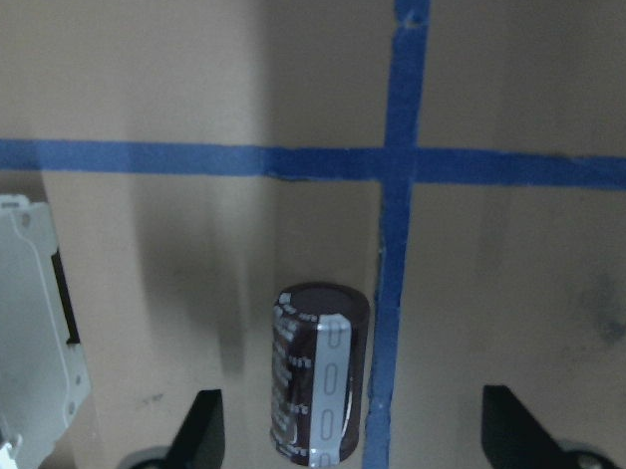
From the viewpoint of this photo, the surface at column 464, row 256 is 0.152 m away.
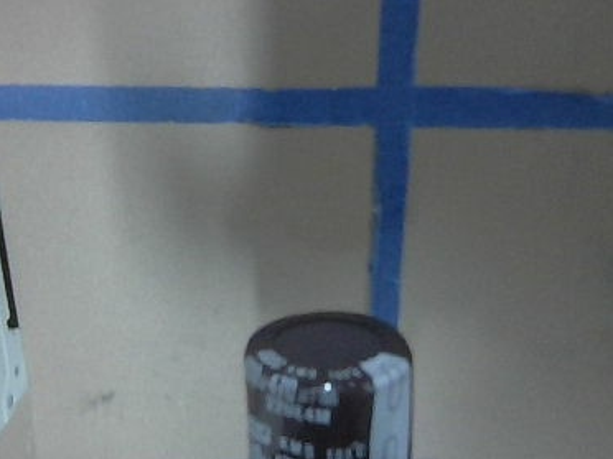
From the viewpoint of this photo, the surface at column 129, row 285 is 0.221 m away.
